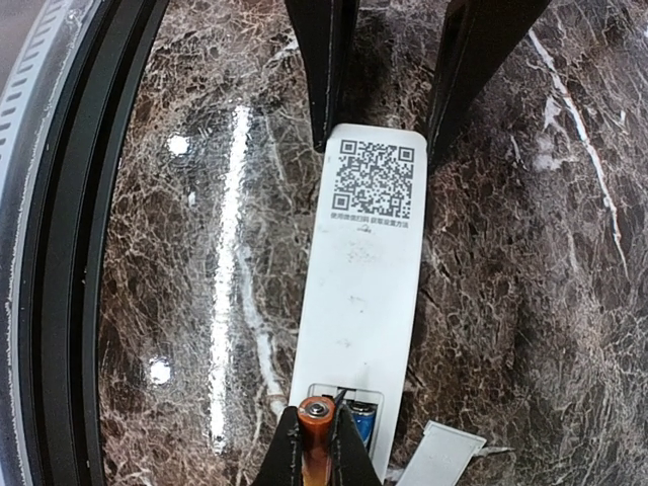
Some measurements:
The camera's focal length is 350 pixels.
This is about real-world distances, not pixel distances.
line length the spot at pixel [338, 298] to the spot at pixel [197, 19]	16 cm
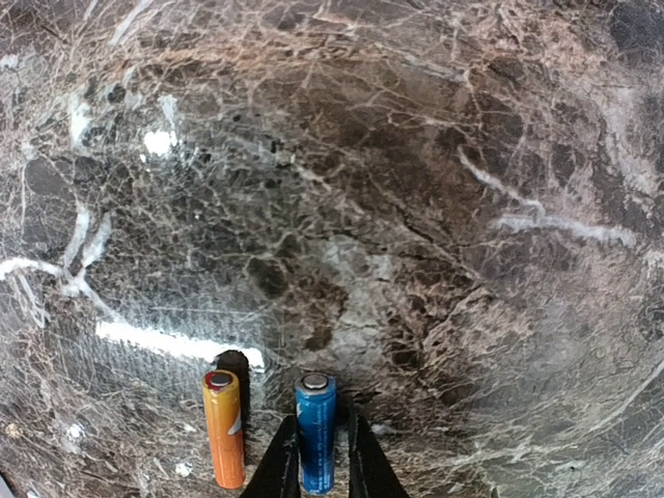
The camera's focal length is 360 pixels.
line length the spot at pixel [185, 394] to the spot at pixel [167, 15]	11 cm
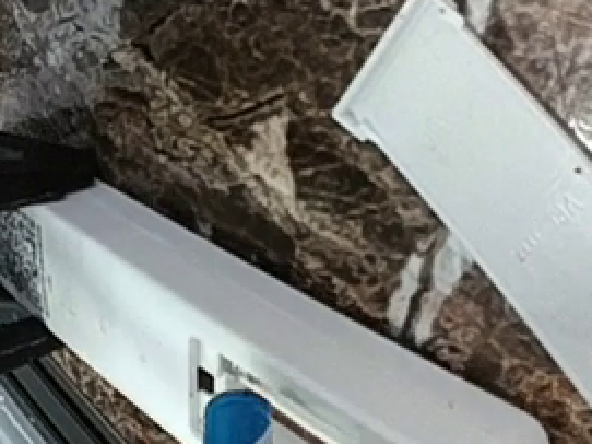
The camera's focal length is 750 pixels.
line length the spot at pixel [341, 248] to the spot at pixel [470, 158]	3 cm
